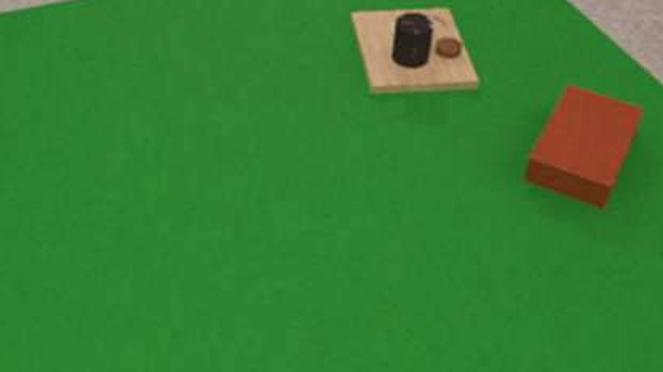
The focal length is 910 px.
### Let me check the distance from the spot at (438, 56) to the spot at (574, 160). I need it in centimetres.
24.0 cm

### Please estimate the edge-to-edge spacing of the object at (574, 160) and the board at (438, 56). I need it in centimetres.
9.8 cm

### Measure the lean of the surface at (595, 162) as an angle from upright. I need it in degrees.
90 deg

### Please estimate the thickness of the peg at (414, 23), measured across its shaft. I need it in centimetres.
4.6 cm

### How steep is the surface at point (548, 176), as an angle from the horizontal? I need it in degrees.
90 deg

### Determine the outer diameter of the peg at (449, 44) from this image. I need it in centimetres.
3.2 cm

